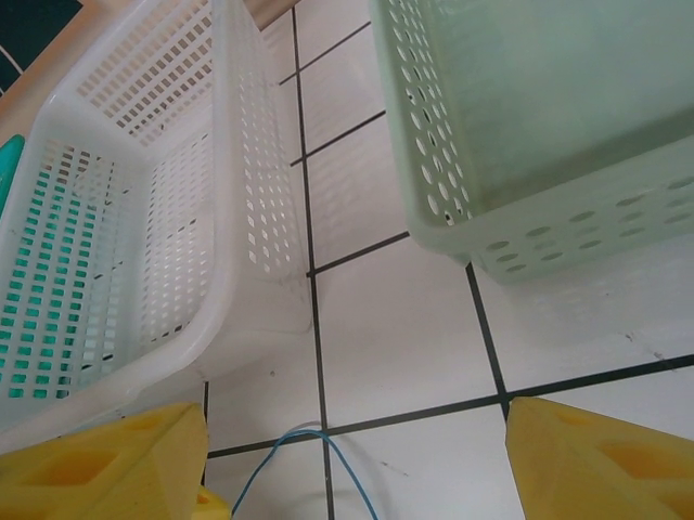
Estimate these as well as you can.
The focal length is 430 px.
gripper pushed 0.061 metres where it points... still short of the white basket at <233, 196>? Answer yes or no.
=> yes
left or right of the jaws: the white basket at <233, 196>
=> left
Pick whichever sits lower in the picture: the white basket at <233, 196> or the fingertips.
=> the fingertips
